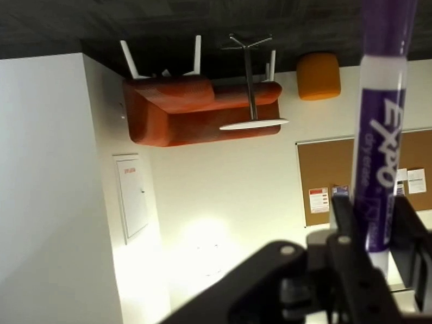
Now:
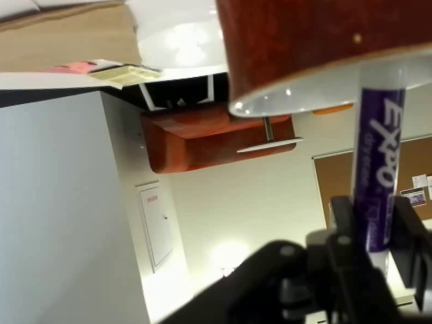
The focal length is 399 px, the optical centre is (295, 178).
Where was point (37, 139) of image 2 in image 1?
[13, 97]
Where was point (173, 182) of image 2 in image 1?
[153, 156]
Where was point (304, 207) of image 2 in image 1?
[283, 192]
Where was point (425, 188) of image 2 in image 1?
[404, 182]
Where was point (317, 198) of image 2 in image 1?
[297, 184]
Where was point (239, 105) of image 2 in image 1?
moved
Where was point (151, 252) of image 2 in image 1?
[125, 224]
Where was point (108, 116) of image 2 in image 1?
[89, 80]
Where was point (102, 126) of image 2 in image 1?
[82, 90]
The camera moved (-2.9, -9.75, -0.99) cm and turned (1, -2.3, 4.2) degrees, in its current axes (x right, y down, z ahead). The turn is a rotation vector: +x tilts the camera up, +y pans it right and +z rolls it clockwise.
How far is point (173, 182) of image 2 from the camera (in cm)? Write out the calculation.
Same point in image 1: (153, 156)
Lens distortion: small
With the camera's turn undone = (153, 156) rotated by (-1, 2.3, -4.2) degrees = (170, 173)
Parallax in y = 173 - 182 = -9 px, too small to triangulate
Depth by eye ≈ 462.8 cm
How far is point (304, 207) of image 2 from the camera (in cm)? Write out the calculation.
Same point in image 1: (283, 192)
Lens distortion: small
With the camera's turn undone = (283, 192) rotated by (-1, 2.3, -4.2) degrees = (300, 199)
Parallax in y = 199 - 207 = -8 px, too small to triangulate
Depth by eye ≈ 469.4 cm
